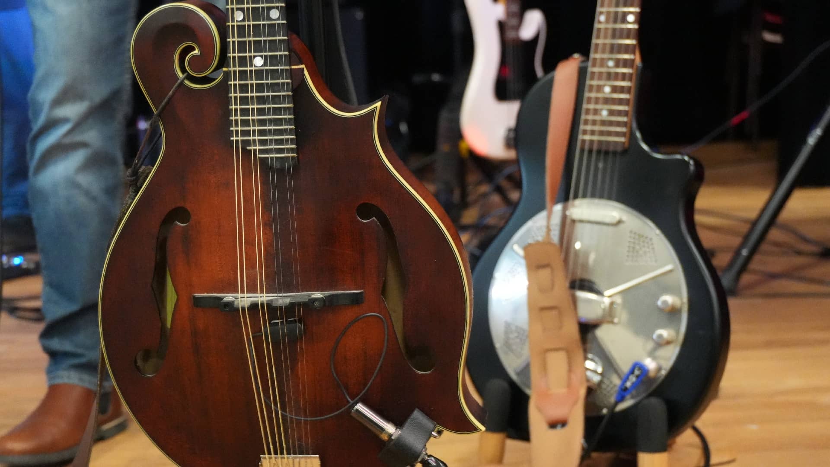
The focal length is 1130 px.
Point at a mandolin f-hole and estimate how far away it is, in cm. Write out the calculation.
Location: (162, 295)
Opposite edges: (150, 375), (173, 209)
Apparent size = sqrt((173 - 150)^2 + (375 - 209)^2) = 168 px
True size: about 11.4 cm
Distance = focal length * true size / apparent size = 1130 * 11.4 / 168 = 76.7 cm
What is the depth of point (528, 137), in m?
0.897
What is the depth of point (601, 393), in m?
0.848
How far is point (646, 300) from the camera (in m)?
0.837
